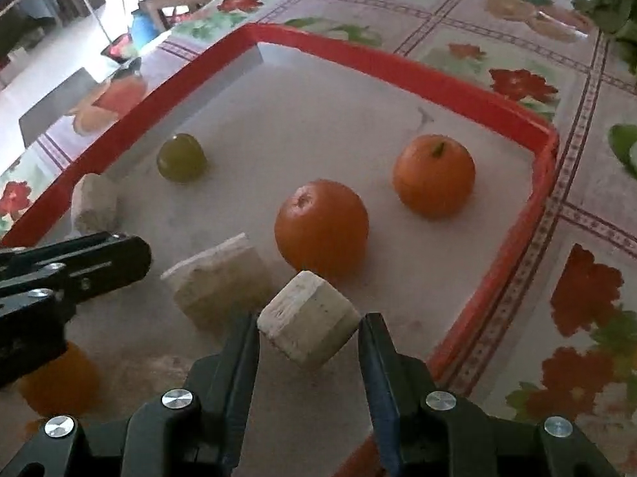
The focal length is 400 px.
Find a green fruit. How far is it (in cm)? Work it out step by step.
Position in the image: (179, 161)
Opposite edges: (168, 140), (194, 180)
Size in pixels = √((194 - 168)² + (180 - 140)²) = 48 px
True size ≈ 2.5 cm
Distance from the camera = focal length · true size / size in pixels = 400 · 2.5 / 48 = 20.8 cm
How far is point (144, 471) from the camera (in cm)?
5.5
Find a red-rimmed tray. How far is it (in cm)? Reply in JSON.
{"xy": [283, 67], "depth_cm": 24.0}
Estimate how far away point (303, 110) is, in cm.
21.5
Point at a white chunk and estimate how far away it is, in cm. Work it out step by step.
Position in the image: (308, 321)
Opposite edges: (279, 292), (339, 348)
Size in pixels = √((339 - 279)² + (348 - 292)²) = 82 px
True size ≈ 2.4 cm
Distance from the camera = focal length · true size / size in pixels = 400 · 2.4 / 82 = 11.7 cm
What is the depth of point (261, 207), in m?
0.184
